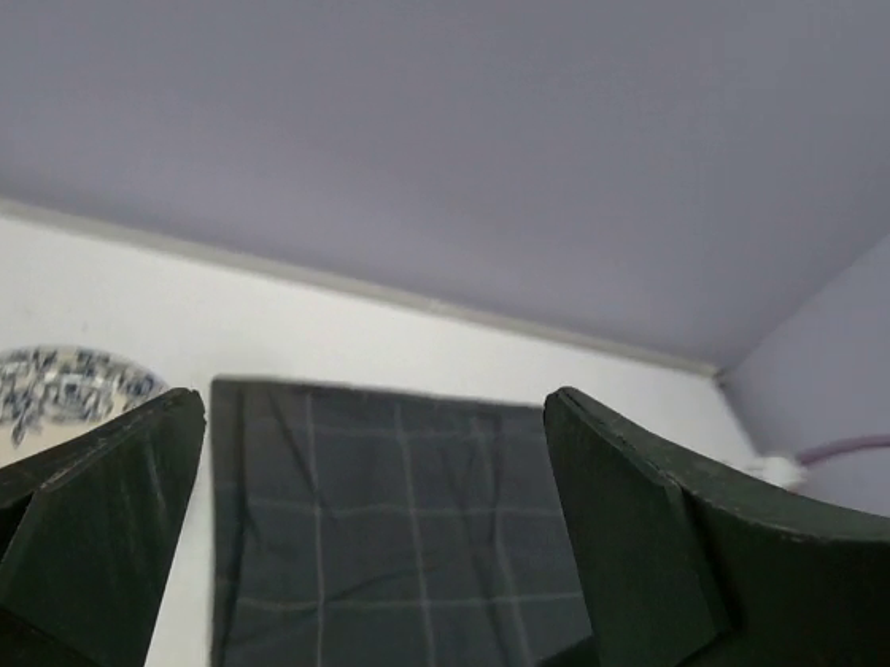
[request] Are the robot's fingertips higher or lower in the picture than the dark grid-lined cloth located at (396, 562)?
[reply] higher
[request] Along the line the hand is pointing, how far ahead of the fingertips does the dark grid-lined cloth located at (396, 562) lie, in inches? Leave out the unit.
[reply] 4.1
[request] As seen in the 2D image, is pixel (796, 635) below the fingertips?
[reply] yes
